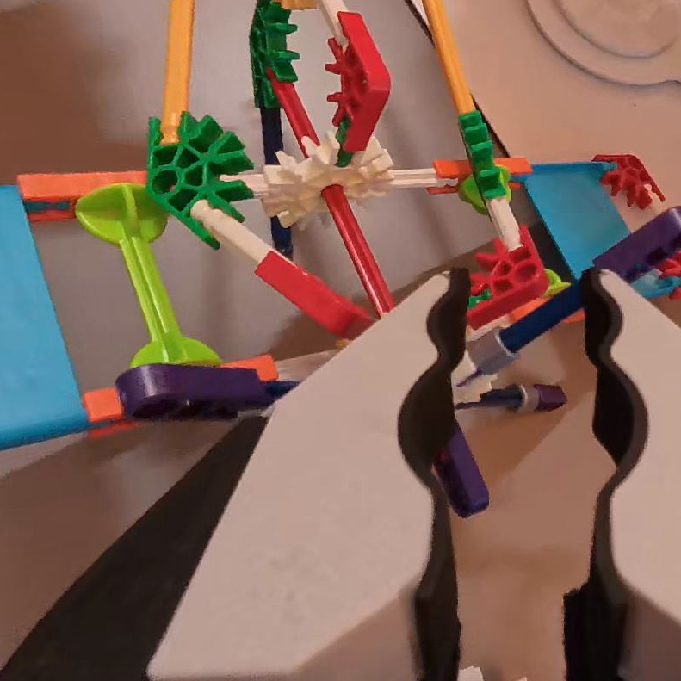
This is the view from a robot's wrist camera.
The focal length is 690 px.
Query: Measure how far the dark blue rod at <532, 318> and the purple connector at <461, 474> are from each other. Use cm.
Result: 4.1 cm
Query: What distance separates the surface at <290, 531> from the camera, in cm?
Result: 8.0 cm
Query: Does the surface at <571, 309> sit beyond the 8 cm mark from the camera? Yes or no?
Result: yes
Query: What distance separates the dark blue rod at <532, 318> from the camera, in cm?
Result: 16.0 cm
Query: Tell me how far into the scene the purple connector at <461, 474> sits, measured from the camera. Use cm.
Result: 16.2 cm
